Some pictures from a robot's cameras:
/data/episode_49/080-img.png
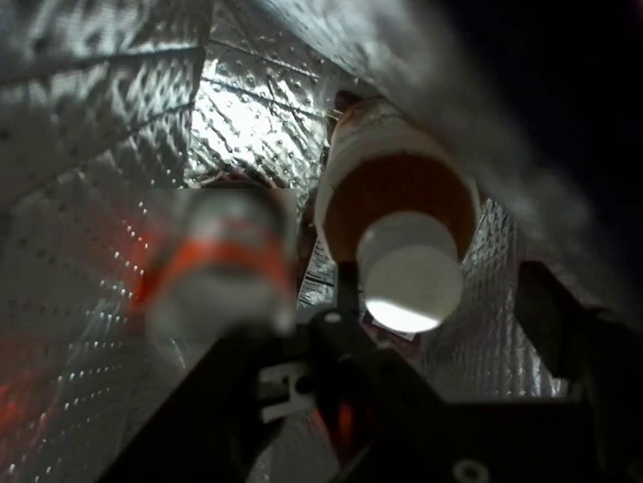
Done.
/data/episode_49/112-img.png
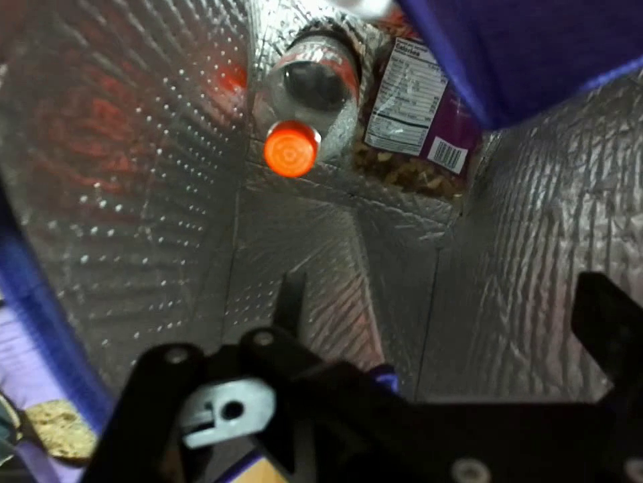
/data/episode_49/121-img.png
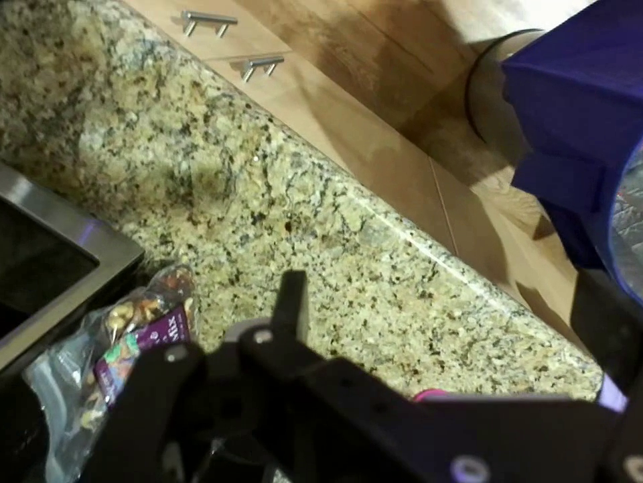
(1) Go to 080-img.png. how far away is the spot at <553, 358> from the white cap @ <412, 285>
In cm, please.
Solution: Somewhere around 4.5 cm.
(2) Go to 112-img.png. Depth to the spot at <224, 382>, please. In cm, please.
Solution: Roughly 11.1 cm from the viewpoint.
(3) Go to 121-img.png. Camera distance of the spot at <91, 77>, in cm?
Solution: It's roughly 48.1 cm from the lens.
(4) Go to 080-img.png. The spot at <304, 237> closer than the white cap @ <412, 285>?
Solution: no
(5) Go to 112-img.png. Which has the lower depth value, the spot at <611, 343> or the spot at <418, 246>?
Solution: The spot at <611, 343> is nearer the lens.
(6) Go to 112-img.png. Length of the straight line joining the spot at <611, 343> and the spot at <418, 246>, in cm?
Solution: I get 37.5 cm.
